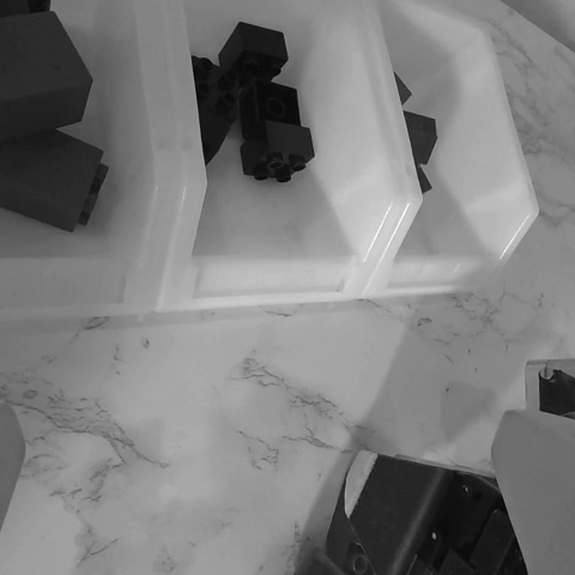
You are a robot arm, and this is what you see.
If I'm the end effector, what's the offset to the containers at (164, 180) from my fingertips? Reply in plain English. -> You'd move 3.6 centimetres to the left, 2.0 centimetres up and 10.4 centimetres forward.
